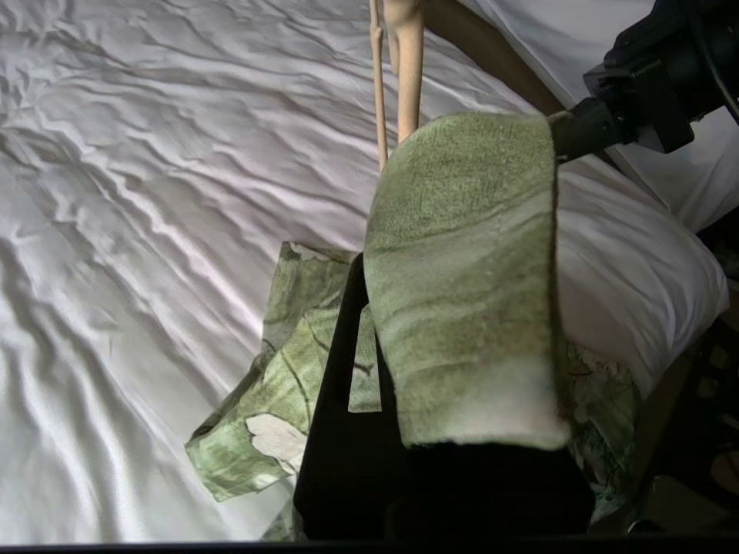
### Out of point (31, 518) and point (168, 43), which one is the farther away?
point (168, 43)

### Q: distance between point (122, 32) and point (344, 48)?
30 centimeters

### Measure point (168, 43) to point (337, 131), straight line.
28 centimeters

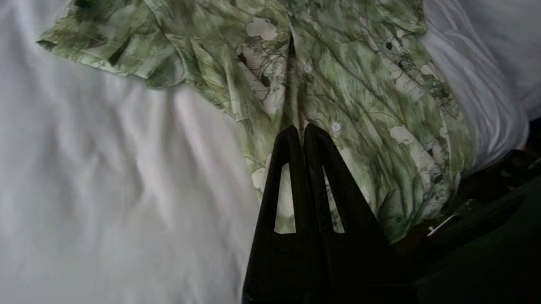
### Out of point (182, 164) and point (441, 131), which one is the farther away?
point (441, 131)

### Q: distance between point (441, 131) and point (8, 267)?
61 centimeters

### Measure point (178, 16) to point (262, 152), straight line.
23 centimeters

